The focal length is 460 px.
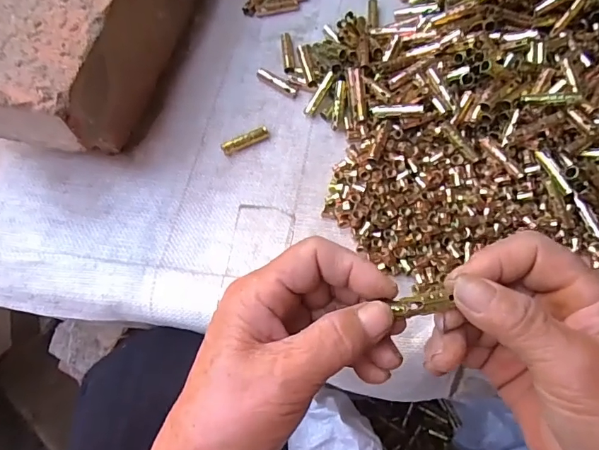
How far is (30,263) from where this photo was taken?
32.4 centimetres

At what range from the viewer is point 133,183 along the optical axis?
0.355m

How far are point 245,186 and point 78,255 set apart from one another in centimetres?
13.0

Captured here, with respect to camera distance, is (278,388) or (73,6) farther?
(73,6)

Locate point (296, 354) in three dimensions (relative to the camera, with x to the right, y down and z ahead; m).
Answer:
(-0.001, 0.054, 0.190)

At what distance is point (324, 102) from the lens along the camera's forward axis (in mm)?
386

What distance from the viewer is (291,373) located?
0.610ft

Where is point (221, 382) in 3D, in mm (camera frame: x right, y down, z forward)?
(-32, 65, 189)

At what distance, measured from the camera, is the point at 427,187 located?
0.342 meters

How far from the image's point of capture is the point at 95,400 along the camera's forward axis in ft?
1.031

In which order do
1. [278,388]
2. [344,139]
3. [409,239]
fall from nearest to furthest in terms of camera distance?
[278,388], [409,239], [344,139]

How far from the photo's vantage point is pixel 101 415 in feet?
1.032

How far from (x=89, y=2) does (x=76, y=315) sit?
0.705ft

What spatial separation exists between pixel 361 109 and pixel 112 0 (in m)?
0.193

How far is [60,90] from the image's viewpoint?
26.9 cm

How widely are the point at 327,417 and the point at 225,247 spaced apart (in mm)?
147

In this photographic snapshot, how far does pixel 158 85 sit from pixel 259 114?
92 millimetres

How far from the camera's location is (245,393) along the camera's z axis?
0.184m

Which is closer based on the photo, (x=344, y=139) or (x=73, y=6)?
(x=73, y=6)

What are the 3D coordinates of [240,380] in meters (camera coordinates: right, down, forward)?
(-0.024, 0.064, 0.186)

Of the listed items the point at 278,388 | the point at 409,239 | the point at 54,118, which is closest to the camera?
the point at 278,388

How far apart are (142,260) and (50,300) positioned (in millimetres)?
75
